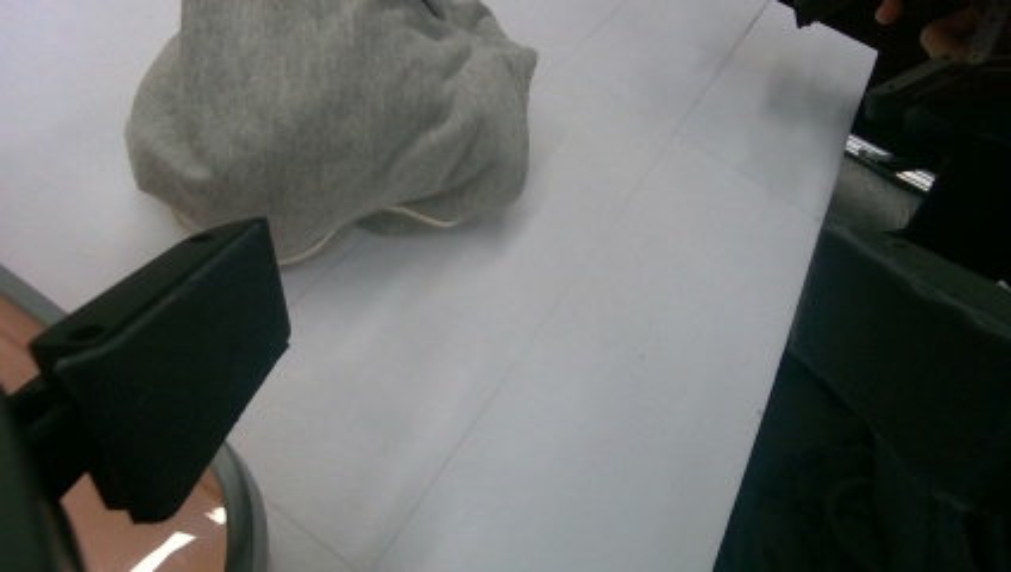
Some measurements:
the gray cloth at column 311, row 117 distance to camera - 7 inches.
